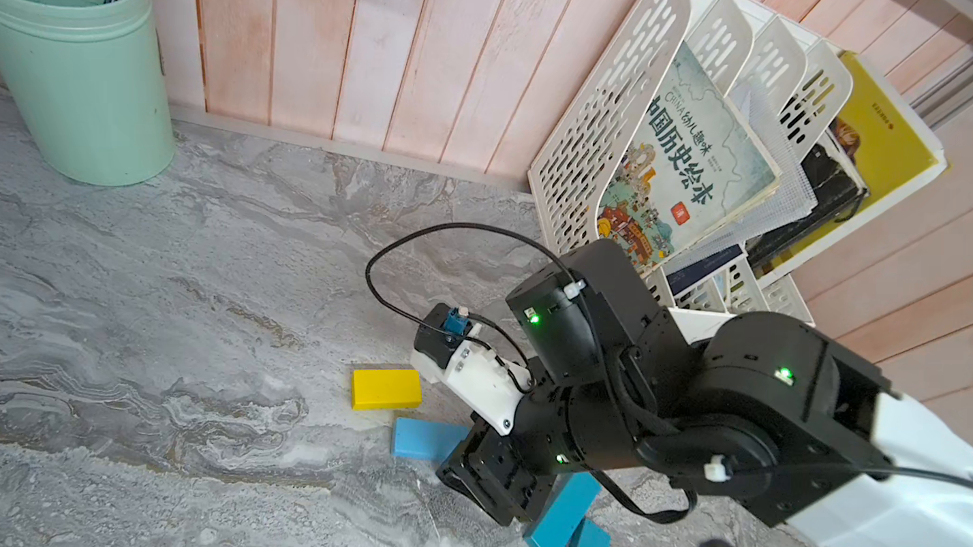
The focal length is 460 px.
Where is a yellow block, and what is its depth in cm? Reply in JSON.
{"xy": [381, 388], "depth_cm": 40.2}
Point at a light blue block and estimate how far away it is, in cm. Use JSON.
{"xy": [422, 439], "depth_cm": 39.3}
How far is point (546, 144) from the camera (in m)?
0.615
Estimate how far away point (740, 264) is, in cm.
58.1
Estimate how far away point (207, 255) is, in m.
0.417
